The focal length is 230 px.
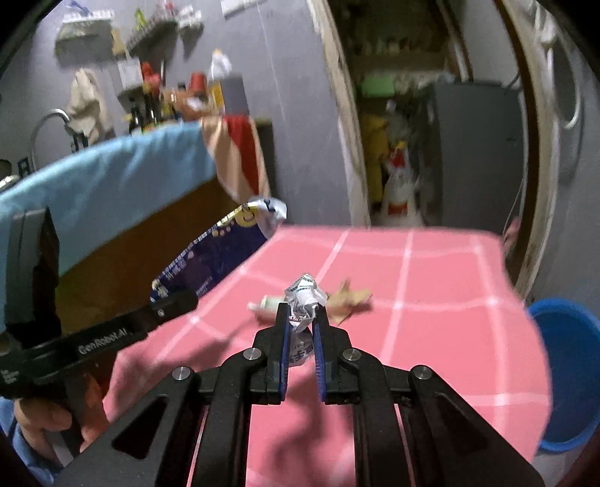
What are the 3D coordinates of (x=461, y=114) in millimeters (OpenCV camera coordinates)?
(689, -570, 660)

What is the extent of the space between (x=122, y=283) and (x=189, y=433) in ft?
1.002

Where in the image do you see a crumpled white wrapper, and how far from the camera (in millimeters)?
[305, 298], 128 millimeters

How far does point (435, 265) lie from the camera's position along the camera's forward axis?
25.8 centimetres

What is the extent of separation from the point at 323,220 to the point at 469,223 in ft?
2.489

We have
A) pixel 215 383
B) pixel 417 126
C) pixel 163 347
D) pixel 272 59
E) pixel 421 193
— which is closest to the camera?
pixel 215 383

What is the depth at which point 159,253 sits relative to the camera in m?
0.328

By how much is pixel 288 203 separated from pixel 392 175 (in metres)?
0.987

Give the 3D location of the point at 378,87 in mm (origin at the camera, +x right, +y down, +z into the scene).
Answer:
(586, -1184, 1302)

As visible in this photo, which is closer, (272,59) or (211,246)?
(211,246)

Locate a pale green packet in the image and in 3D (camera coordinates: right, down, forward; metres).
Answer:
[268, 302], at (-0.033, 0.060, 0.258)

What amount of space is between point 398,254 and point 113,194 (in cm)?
41.1

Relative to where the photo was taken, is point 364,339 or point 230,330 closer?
point 364,339

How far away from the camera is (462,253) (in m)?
0.249

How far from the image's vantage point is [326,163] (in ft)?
2.183

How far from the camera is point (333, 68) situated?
0.504 metres

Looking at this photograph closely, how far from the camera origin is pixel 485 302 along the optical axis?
0.169m

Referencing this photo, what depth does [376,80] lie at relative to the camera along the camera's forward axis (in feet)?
4.217

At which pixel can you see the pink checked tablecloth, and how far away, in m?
(431, 337), 0.171 m

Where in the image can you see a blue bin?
(566, 371)

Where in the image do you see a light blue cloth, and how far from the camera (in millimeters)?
[113,180], 231 millimeters

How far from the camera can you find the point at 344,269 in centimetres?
30.4
